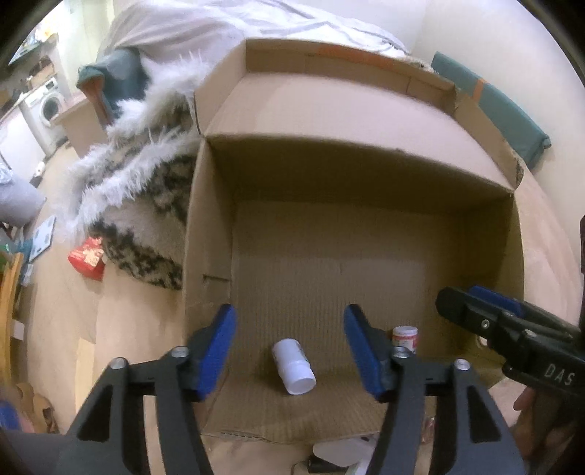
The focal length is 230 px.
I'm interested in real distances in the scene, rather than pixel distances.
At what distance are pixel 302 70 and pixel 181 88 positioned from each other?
0.476 feet

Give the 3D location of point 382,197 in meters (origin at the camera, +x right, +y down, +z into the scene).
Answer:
(0.087, -0.048, 0.196)

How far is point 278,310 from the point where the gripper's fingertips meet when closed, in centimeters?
7.8

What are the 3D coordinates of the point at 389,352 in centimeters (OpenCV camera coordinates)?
(3.8, 4.0, 7.4)

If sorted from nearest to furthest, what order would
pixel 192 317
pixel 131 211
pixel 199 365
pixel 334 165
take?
pixel 199 365 < pixel 192 317 < pixel 334 165 < pixel 131 211

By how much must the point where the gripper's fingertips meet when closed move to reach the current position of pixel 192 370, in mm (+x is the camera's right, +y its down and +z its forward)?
(-34, 8, -66)

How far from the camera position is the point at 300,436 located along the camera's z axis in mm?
101

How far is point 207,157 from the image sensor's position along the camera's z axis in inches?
4.86

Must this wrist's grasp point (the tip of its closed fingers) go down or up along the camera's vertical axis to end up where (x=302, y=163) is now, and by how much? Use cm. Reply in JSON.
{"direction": "up", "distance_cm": 9.3}

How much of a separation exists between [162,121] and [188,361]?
0.23 meters

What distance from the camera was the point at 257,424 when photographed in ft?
0.37

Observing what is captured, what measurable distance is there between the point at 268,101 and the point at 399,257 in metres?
0.20

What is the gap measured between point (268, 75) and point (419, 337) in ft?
1.09

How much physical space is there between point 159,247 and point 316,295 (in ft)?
0.50

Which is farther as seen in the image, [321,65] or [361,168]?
[321,65]

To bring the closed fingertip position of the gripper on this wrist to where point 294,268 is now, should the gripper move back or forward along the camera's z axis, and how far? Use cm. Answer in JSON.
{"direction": "forward", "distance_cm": 8.1}

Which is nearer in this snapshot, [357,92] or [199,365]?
[199,365]

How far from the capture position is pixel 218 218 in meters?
0.16

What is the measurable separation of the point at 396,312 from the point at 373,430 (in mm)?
133

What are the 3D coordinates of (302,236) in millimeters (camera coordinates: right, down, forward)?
(12, -11, 217)

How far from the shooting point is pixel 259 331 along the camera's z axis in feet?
0.65

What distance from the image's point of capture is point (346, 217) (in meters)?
0.22

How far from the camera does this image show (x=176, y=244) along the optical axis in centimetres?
18.4

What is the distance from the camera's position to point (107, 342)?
0.18m

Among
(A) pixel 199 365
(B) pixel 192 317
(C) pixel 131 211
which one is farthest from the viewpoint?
(C) pixel 131 211

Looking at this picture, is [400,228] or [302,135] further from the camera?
[400,228]

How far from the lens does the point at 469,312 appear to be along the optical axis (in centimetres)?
9.6
